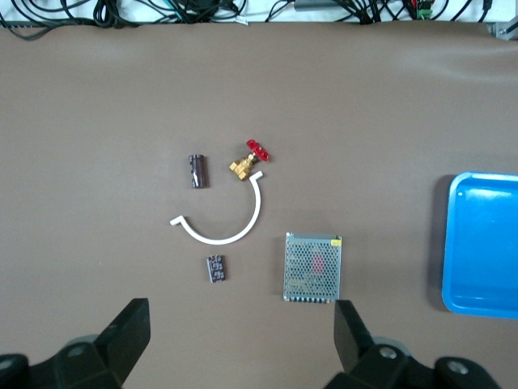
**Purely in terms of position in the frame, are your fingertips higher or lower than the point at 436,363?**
The fingertips are higher in the frame.

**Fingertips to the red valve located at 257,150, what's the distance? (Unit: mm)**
The gap from the gripper tips to the red valve located at 257,150 is around 446 mm.

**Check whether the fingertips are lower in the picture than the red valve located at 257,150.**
Yes.

